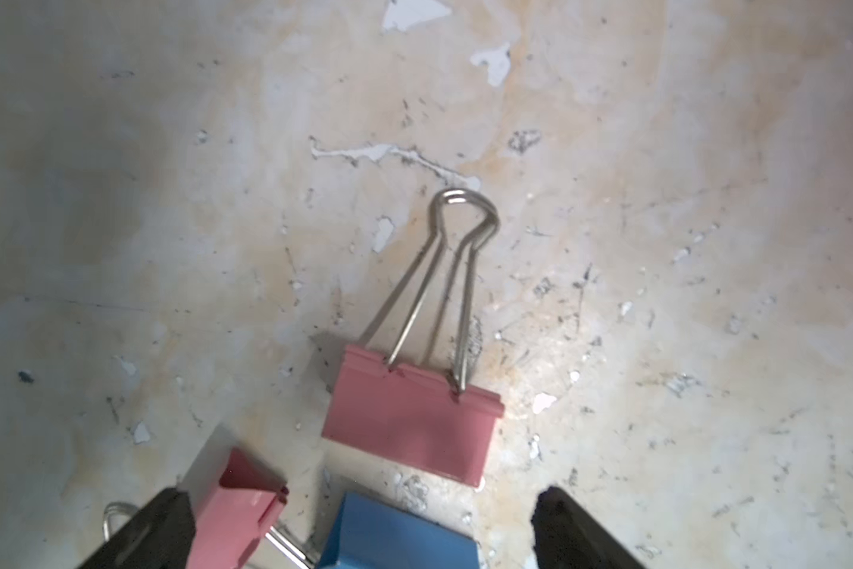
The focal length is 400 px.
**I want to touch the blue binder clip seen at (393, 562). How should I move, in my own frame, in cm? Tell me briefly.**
0.8 centimetres to the right, 4.4 centimetres down and 1.3 centimetres forward.

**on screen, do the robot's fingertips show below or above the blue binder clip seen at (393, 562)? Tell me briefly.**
In the picture, the robot's fingertips are above the blue binder clip seen at (393, 562).

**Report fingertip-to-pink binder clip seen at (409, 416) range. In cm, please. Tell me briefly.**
About 3.1 centimetres from the pink binder clip seen at (409, 416).

